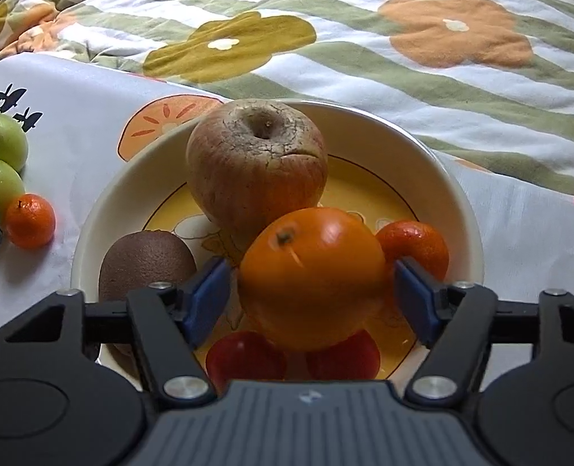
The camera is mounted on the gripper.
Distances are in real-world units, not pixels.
* **the point at (x=123, y=56) → the point at (x=152, y=238) length:** 0.677 m
* **estimated depth of the point at (x=187, y=371):** 0.068 m
* **the point at (x=152, y=238) distance to camera:** 0.197 m
* **farther item, the point at (x=123, y=56) vs the point at (x=180, y=231):** The point at (x=123, y=56)
* **more remote of the point at (x=107, y=45) and the point at (x=325, y=333):** The point at (x=107, y=45)
* **sensor-to-point at (x=438, y=165) distance:** 0.206 m
* **estimated 3D distance, the point at (x=107, y=45) to the point at (x=325, y=333):** 0.845 m
* **distance the point at (x=187, y=371) to the point at (x=438, y=165):** 0.177 m
